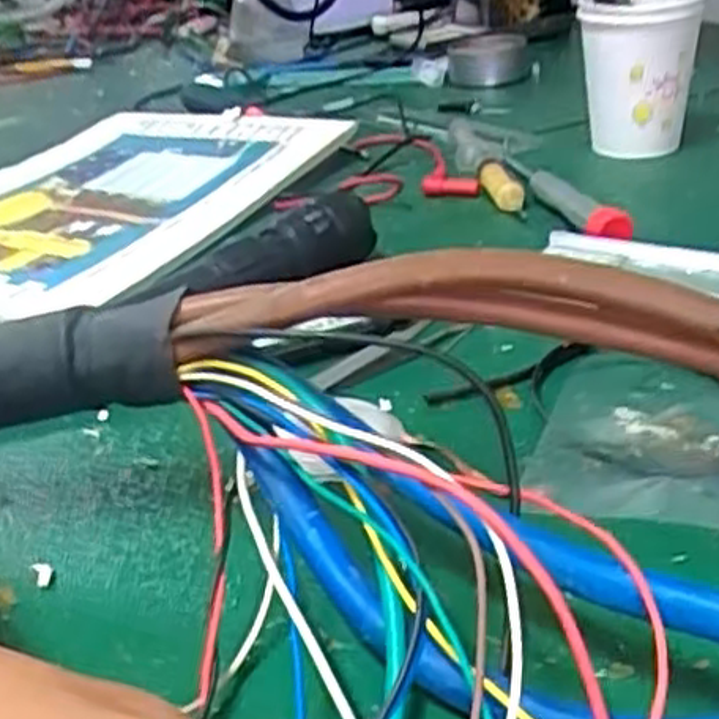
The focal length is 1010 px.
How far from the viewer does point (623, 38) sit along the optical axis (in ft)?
2.030

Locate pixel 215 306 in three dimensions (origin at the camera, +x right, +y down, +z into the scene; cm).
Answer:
(-4.2, -1.5, 29.5)

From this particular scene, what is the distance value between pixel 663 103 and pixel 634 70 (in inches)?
1.06

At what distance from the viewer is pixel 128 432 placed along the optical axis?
39.3 centimetres

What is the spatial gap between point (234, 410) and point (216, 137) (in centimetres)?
48.4

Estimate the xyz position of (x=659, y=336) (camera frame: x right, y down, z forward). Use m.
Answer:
(0.086, -0.006, 0.291)

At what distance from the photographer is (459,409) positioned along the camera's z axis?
0.385m

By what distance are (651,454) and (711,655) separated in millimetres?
96

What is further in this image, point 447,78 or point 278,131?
point 447,78

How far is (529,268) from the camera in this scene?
0.284m

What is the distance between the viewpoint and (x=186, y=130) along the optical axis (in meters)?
0.745

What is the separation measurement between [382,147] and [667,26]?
0.669 ft

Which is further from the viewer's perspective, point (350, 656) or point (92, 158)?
point (92, 158)

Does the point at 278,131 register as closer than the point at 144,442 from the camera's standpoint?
No

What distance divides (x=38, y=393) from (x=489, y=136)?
465mm

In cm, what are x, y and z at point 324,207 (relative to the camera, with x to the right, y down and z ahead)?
(-1.7, -7.4, 49.7)

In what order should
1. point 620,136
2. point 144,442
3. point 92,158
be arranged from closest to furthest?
point 144,442
point 620,136
point 92,158

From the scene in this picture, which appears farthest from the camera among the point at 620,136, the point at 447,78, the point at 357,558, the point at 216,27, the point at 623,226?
the point at 216,27

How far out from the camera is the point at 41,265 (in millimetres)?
545

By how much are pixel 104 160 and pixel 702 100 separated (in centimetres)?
43.7

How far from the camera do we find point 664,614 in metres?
0.229

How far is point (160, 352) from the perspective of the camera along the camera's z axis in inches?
11.32

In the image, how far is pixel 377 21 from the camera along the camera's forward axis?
1188mm
